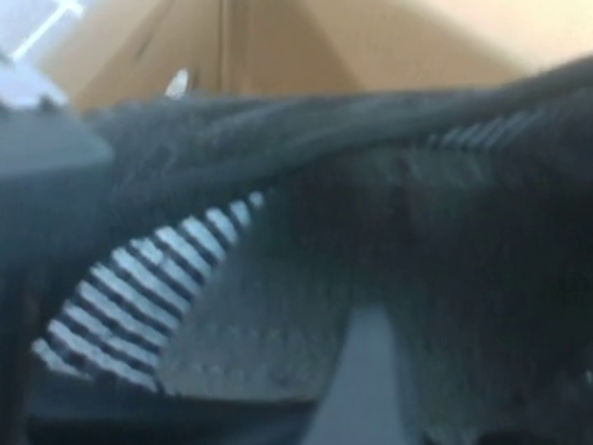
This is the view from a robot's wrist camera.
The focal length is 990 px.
- Where along the depth axis is pixel [139, 37], counting from the camera (cm)? Roughly is fine. Digits only.
= 33
- What's the range from the camera to pixel [392, 40] (cm)? Roughly is fine. Digits only.
= 36
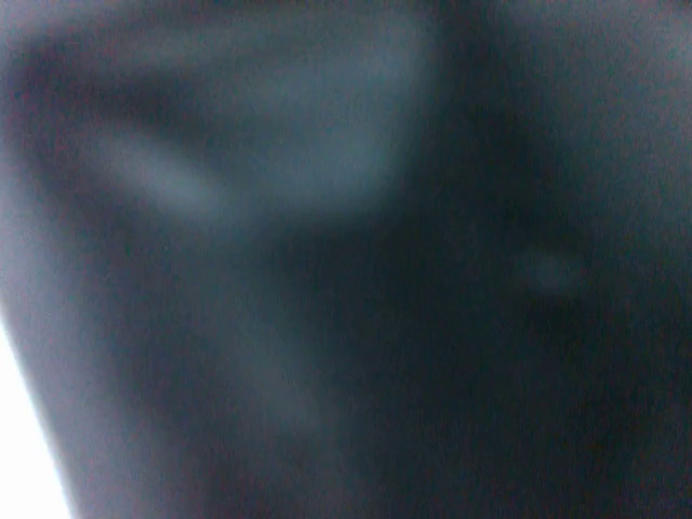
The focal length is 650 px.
- Where along the depth axis is pixel [434, 130], counting from the camera (cm)? Roughly is fine. Digits only.
= 5
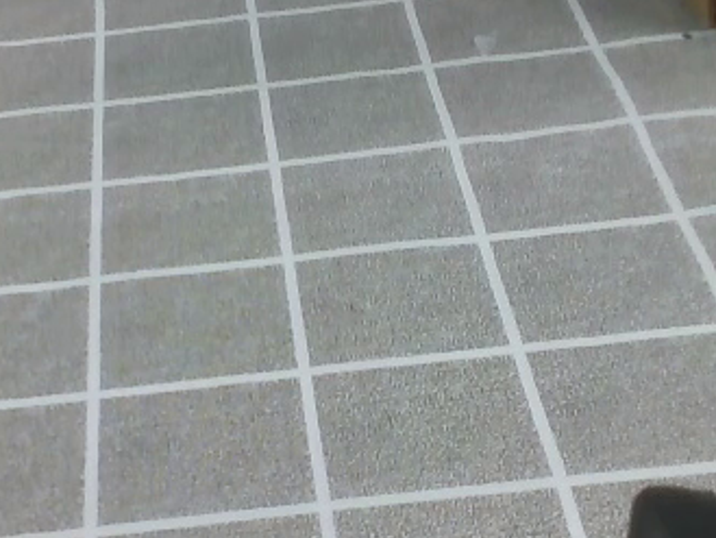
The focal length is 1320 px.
- Where along the depth axis is pixel [177, 512], counting from the camera (cm)? Roughly is fine. Digits only.
= 27
